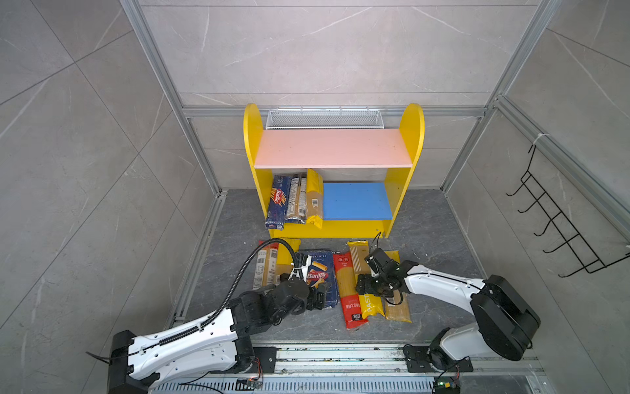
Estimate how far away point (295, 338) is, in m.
0.795
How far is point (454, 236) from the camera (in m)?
1.054
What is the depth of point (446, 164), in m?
1.155
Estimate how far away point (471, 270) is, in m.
0.952
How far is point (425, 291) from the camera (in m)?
0.586
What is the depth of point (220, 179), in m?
1.221
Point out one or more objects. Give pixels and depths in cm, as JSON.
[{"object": "blue Barilla spaghetti box", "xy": [277, 209], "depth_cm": 91.4}, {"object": "aluminium base rail", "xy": [342, 368], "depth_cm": 74.1}, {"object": "yellow shelf unit", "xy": [374, 165], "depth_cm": 73.2}]
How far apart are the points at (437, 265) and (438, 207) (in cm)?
32.2
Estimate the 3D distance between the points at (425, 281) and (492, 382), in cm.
45.8
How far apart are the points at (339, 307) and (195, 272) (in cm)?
59.2
